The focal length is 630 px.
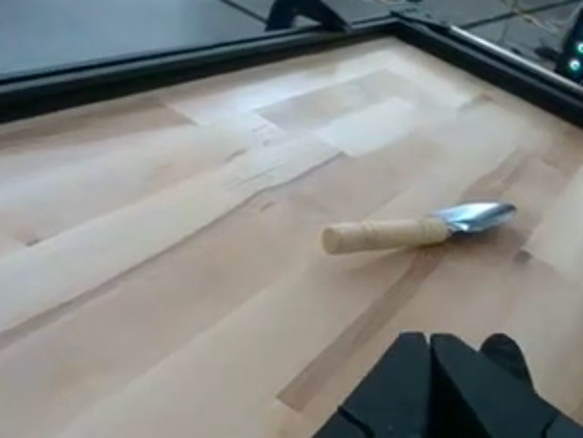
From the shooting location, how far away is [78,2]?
3.153 meters

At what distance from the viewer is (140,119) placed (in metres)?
0.427

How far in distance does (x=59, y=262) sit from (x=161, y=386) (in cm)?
8.4

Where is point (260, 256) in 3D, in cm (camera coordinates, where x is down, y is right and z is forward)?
(2.0, -1.5, 33.4)

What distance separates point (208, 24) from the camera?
3.387 meters

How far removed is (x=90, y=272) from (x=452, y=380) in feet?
0.792

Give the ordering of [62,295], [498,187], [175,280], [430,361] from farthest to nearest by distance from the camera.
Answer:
[498,187] → [175,280] → [62,295] → [430,361]

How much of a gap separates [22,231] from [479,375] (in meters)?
0.272

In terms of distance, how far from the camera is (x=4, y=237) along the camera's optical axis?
30.3cm

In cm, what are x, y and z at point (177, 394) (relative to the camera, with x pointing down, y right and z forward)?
(6.9, -4.4, 25.0)

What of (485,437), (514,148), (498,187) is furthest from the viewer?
(514,148)

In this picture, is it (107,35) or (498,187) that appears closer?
(498,187)

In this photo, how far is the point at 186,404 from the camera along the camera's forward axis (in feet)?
0.811

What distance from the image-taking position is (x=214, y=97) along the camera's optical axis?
1.579 ft

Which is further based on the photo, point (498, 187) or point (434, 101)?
point (434, 101)

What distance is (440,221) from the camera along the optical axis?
0.381 m

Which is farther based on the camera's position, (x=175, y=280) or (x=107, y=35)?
(x=107, y=35)

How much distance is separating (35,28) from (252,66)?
8.370 ft

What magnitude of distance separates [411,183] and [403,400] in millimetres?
381

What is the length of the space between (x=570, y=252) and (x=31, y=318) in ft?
1.106

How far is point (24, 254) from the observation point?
0.296 m

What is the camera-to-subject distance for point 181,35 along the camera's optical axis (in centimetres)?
315.8

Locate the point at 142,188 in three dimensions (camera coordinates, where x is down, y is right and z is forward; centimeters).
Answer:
(-1.6, -8.1, 36.2)
